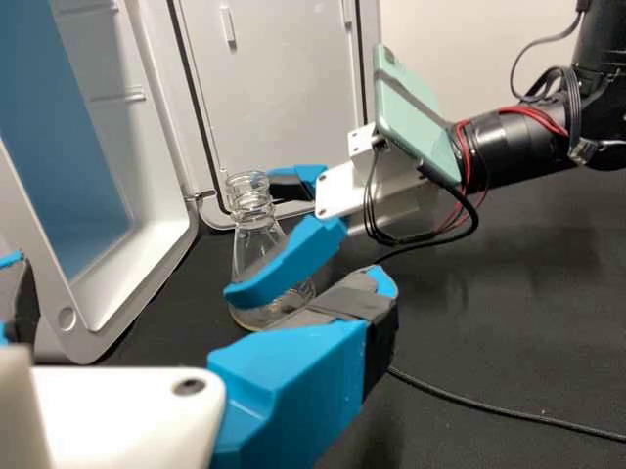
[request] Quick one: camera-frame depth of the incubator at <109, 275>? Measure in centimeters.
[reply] 46.8cm
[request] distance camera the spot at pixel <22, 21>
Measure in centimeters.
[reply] 42.5cm
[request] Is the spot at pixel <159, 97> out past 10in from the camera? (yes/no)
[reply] Yes
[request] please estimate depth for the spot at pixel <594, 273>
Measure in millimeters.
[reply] 396mm
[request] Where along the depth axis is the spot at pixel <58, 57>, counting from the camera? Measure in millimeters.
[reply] 467mm
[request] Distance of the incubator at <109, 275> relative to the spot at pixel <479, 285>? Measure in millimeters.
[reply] 374mm
